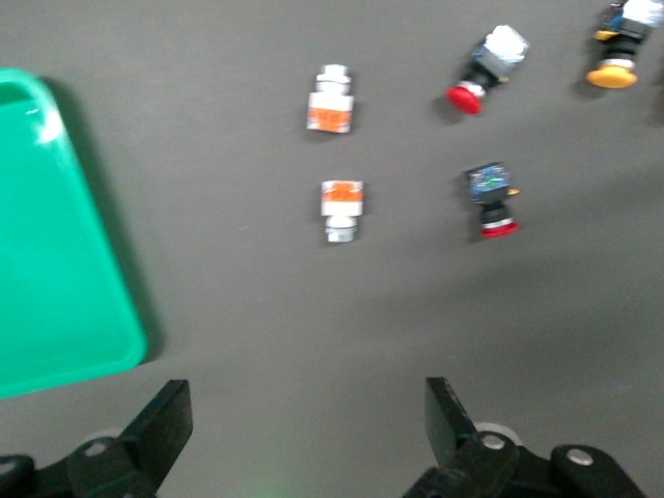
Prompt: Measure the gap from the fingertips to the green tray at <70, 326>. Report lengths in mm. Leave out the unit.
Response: 439

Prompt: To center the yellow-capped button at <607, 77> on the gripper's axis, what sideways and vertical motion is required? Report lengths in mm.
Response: 280 to the right and 216 up

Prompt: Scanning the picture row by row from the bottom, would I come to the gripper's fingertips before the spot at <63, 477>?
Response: no

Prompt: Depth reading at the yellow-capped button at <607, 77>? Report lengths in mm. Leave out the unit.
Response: 395

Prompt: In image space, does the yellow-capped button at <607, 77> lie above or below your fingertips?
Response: above

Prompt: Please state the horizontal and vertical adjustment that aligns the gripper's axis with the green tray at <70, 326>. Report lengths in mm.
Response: 307 to the left and 52 down

